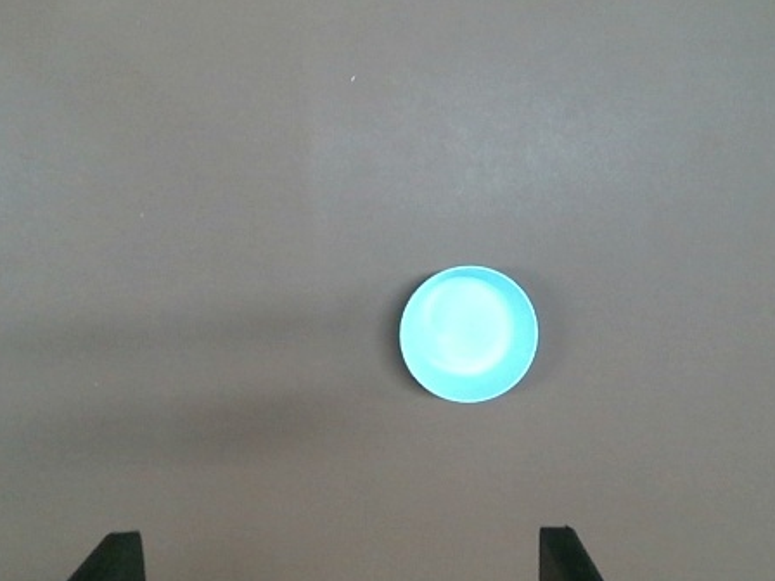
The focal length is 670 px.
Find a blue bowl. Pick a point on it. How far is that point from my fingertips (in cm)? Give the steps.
Where the fingertips would meet: pixel (342, 540), depth ≈ 16.4 cm
Blue bowl: pixel (469, 336), depth ≈ 60.9 cm
Ahead = object depth - fingertip depth = 60.9 - 16.4 = 44.5 cm
Right of the fingertips ≈ 8.6 cm
Down from the fingertips ≈ -2.4 cm
Total distance = √(ahead² + right² + down²) = √(44.5² + 8.6² + (-2.4)²) = 45.4 cm
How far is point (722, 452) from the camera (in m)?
0.630
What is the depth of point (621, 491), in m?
0.635
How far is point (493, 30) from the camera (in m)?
0.587
